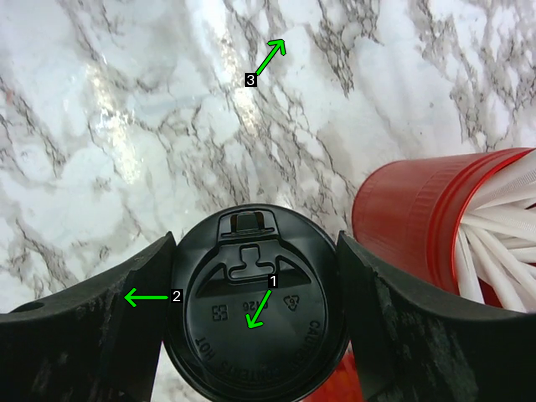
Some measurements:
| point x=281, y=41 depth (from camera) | 29 centimeters |
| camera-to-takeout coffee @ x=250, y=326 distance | 13 centimeters |
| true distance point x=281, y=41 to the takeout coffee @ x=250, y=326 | 25 centimeters |
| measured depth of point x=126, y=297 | 10 centimeters |
